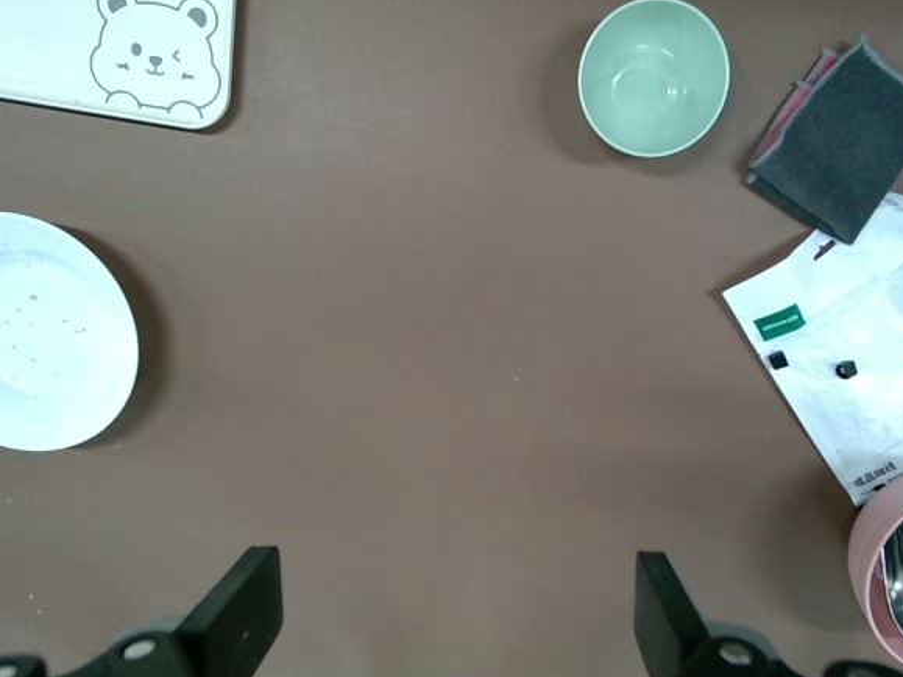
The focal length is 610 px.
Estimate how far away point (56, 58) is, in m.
0.533
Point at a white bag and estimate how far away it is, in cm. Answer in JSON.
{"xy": [892, 308], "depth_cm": 56.3}
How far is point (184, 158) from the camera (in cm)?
55.0
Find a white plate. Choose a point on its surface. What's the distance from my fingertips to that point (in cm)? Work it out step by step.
Where the fingertips would meet: pixel (463, 565), depth ≈ 16.4 cm
White plate: pixel (67, 326), depth ≈ 58.0 cm
Forward = object depth − fingertip depth = 58.0 − 16.4 = 41.6 cm
Right of the fingertips ≈ -41.1 cm
Down from the fingertips ≈ -7.8 cm
Distance = √(forward² + right² + down²) = √(41.6² + (-41.1)² + (-7.8)²) = 59.0 cm
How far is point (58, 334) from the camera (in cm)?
58.1
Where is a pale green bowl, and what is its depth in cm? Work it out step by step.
Pixel: (652, 69)
Opposite edges: (579, 77), (729, 77)
Span in pixels = 729 − 579 = 150 px
Physical span ≈ 11.9 cm
Distance = focal length × physical span ÷ span in pixels = 610 × 11.9 ÷ 150 = 48.4 cm
